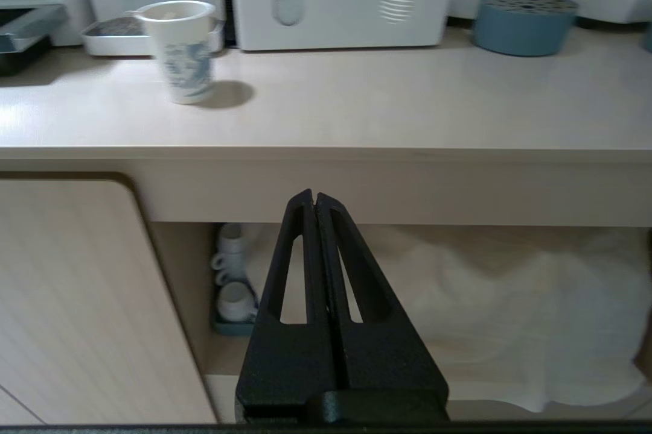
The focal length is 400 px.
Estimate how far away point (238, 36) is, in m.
0.538
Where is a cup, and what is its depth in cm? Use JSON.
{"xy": [235, 303], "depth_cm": 74.0}
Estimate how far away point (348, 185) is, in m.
0.399
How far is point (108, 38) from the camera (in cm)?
53.0
